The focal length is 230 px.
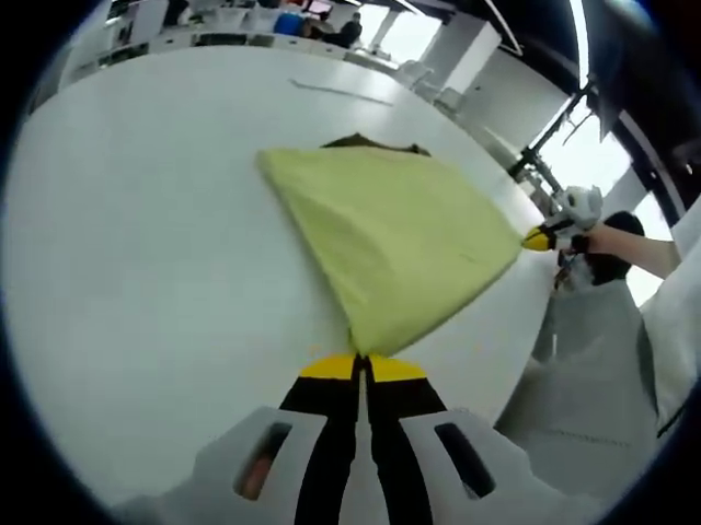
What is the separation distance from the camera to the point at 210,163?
161mm

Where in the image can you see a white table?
(141, 253)

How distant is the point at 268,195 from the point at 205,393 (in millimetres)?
145

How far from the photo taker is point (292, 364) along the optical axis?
11.0 centimetres

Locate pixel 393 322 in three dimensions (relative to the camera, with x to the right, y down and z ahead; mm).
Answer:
(20, 38, 132)

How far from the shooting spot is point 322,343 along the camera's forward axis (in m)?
0.124

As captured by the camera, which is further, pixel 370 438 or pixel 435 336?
pixel 435 336

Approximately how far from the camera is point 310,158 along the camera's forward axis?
204 millimetres

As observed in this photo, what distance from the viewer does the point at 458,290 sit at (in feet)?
0.590

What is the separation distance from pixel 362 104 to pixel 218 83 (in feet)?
0.963

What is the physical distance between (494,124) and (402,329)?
5271 mm

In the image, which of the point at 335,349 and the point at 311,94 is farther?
the point at 311,94

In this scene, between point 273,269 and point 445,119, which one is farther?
point 445,119

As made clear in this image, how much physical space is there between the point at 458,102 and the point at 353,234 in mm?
3928

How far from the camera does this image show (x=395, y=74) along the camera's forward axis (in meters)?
1.932

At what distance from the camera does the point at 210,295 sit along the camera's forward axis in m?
0.109

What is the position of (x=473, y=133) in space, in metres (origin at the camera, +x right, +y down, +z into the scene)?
(2.453, -2.658, 4.083)

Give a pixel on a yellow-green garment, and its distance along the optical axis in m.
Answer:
[394, 234], 0.187 m

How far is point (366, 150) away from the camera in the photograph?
259 mm
